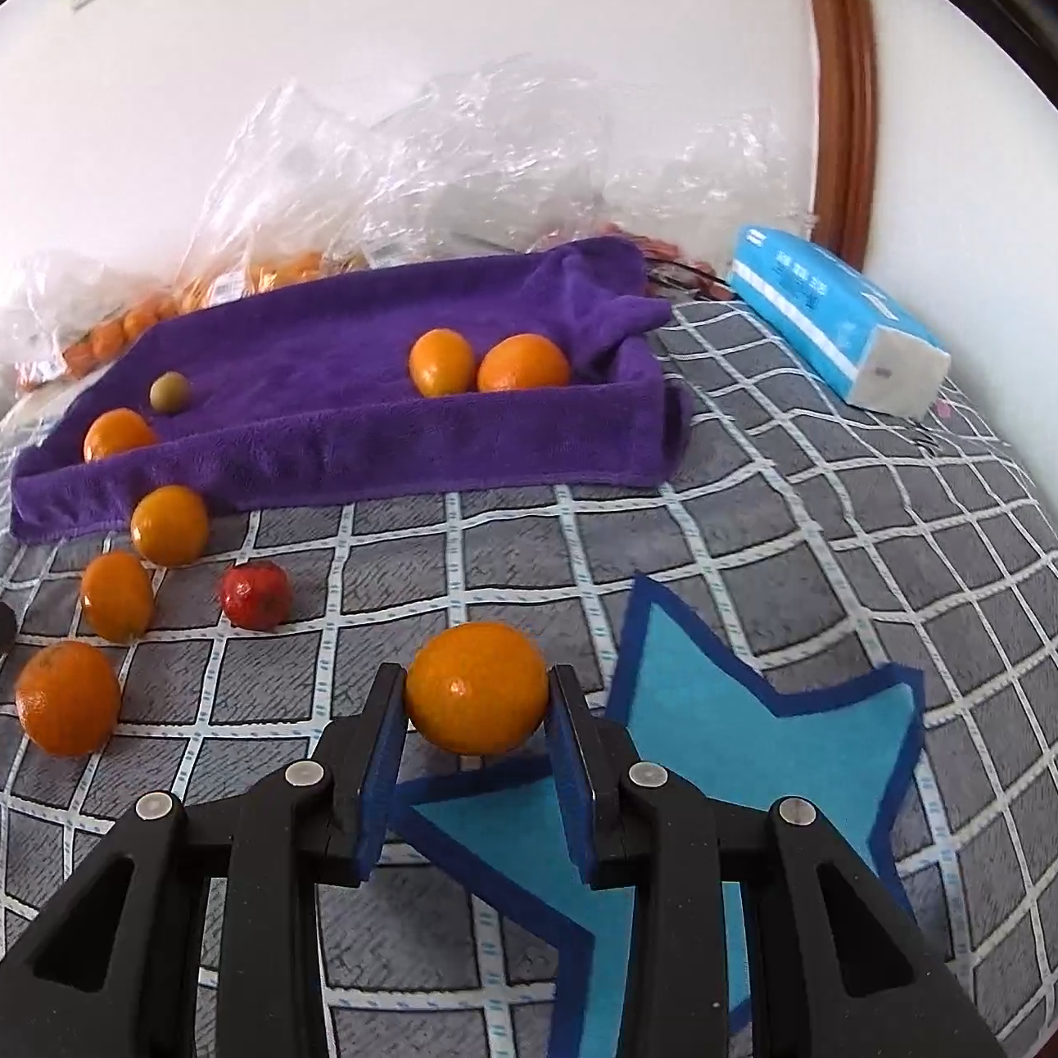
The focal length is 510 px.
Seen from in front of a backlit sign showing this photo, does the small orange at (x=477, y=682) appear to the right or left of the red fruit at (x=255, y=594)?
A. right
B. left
A
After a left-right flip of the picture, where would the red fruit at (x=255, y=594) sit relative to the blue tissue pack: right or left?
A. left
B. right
B
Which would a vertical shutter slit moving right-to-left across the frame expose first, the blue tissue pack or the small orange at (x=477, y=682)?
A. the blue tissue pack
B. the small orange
A
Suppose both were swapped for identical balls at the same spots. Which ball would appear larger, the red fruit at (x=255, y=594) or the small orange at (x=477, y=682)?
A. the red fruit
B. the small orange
B
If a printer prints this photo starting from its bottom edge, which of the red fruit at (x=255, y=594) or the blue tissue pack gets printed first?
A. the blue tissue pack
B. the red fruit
B
